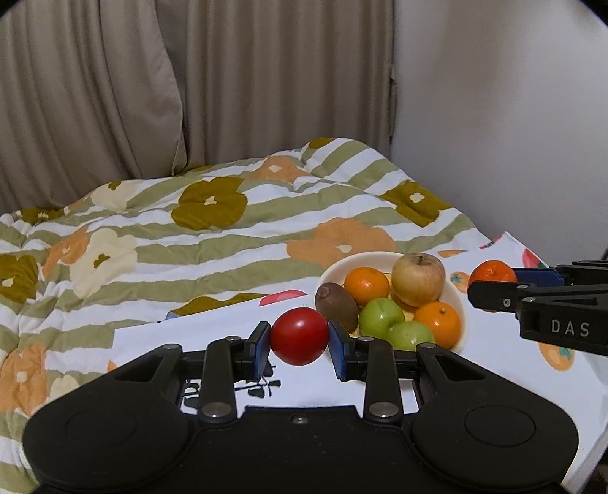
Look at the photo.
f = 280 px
1. Figure out whether the mandarin at (492,271) or the pale apple at (418,279) is nearer the camera.
The mandarin
2. does the cream bowl at (457,300) sit closer to the lens than the red tomato at (299,336) does
Write 1 for yes and 0 for no.
0
3. How far is it from the cream bowl at (457,300) over to the mandarin at (492,271)? No need to be exact.
0.19 metres
4. Estimate the real-world distance between the kiwi at (336,306) and the red tomato at (299,336). No need to be exact.
0.17 metres
